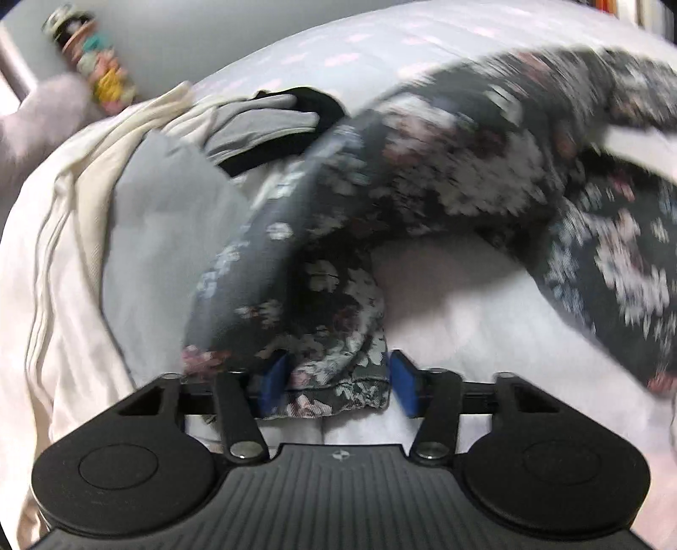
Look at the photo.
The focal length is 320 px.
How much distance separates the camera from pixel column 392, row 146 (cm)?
10.6 cm
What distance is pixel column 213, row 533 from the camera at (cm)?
3.4 cm
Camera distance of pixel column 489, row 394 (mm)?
83 mm
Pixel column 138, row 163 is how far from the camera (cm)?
21.0 cm
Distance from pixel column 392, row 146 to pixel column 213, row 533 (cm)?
12.1 cm
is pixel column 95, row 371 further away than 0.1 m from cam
Yes
